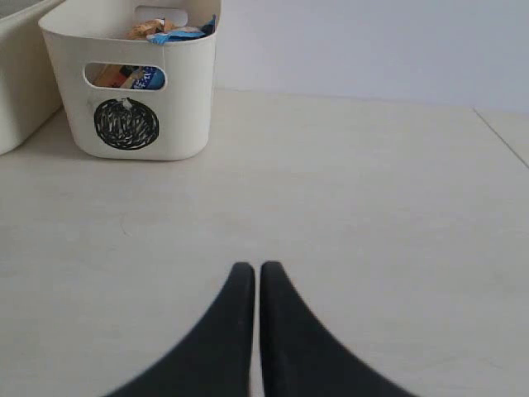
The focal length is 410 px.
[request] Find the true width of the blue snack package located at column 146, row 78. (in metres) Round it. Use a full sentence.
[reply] The blue snack package located at column 146, row 78 is approximately 0.02 m in width.
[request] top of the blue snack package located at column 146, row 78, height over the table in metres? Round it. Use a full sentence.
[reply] Measured up from the table, the highest point of the blue snack package located at column 146, row 78 is at 0.11 m.
